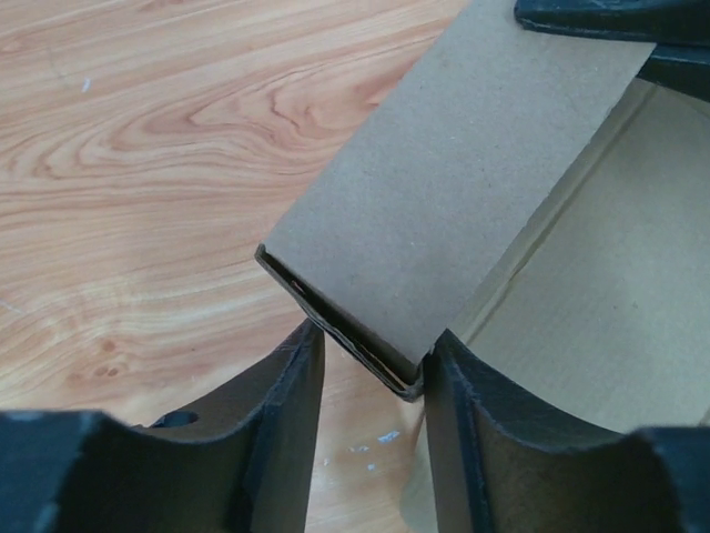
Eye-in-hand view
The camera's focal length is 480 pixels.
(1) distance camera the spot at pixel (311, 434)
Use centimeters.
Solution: The camera sees the spot at pixel (311, 434) at a depth of 12 centimeters.
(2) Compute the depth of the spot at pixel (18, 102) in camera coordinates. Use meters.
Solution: In this image, the depth of the spot at pixel (18, 102) is roughly 0.24 meters.
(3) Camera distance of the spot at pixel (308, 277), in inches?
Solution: From the viewpoint of this photo, the spot at pixel (308, 277) is 5 inches away.
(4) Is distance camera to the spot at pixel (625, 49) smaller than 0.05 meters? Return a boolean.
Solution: false
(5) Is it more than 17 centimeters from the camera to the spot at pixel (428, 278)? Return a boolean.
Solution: false
